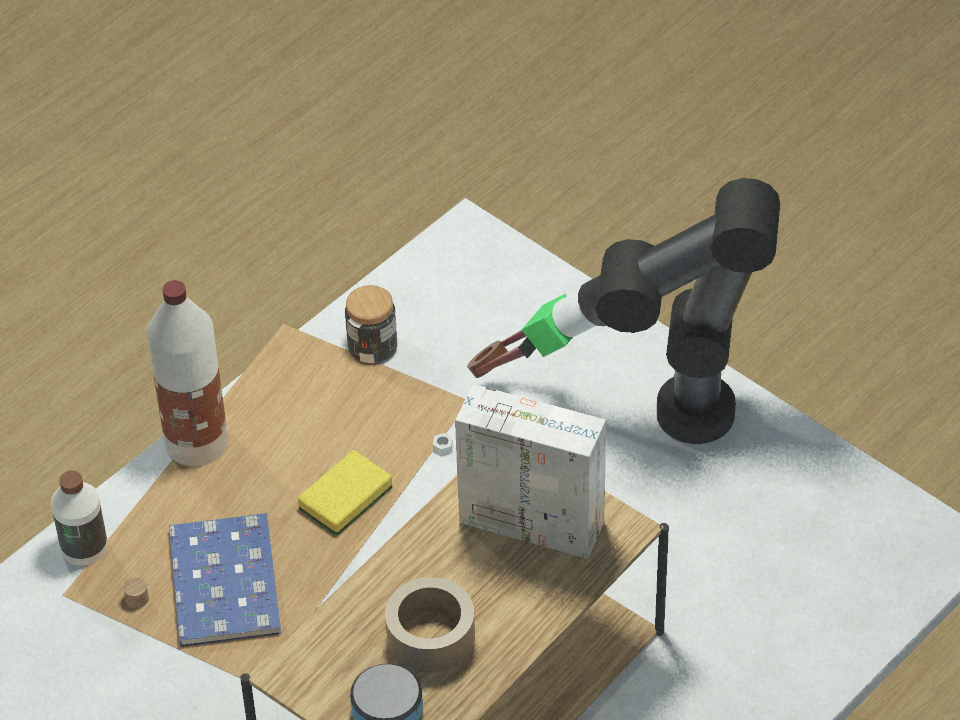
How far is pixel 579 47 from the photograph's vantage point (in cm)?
586.6

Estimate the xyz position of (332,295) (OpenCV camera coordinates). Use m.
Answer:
(-0.280, -0.122, 5.418)

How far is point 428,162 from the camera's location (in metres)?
5.652

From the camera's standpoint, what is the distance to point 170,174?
5645 millimetres

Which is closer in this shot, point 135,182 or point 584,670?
point 584,670

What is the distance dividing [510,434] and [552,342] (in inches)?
16.82

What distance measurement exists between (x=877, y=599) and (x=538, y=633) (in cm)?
54.1

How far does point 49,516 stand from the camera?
5076 millimetres

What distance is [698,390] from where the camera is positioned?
12.741 feet

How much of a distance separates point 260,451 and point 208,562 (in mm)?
211

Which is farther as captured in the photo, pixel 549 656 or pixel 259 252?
pixel 259 252

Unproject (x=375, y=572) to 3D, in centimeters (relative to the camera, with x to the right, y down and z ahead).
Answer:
(-12.9, 26.2, 352.3)

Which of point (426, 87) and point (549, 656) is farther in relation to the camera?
point (426, 87)

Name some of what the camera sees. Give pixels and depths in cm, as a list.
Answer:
- book (224, 580): 377.9 cm

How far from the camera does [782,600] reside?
3.757 metres

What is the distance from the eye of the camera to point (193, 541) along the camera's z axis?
12.546ft

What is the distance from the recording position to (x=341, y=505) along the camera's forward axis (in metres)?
3.844

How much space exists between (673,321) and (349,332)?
0.480m
